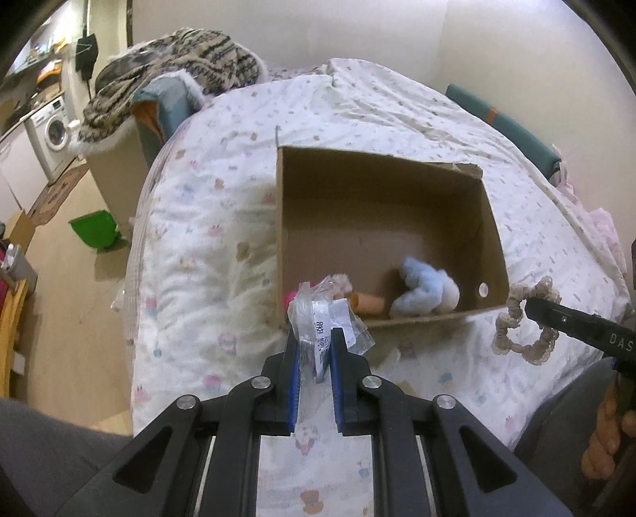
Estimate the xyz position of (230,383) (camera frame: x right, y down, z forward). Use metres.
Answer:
(-0.089, 0.120, 0.230)

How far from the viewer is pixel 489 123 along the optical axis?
35.50 inches

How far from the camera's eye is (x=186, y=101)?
0.46 meters

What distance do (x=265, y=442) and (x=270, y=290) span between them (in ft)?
0.59

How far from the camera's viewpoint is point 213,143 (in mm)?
412

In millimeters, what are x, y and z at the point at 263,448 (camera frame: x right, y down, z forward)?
(-51, 176, 193)

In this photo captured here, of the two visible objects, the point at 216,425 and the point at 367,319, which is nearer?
the point at 216,425

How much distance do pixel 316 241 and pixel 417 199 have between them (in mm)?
172

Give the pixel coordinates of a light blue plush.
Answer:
(425, 294)

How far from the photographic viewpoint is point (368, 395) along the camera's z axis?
7.1 centimetres

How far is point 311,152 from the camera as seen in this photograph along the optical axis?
242mm

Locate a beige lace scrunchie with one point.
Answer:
(517,322)

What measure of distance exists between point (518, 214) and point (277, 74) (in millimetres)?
1355

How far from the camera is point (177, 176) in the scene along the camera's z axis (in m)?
0.35

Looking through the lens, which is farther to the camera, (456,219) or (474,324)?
(456,219)

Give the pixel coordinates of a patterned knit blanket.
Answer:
[175,68]

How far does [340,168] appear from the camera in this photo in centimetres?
27.1

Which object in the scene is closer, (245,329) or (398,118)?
(245,329)

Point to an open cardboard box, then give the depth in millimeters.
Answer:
(382, 175), 286 millimeters

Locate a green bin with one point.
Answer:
(95, 235)

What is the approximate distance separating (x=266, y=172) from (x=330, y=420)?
1.413ft

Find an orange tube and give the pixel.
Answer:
[368,304]

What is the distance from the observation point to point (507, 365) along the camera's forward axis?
0.25 meters
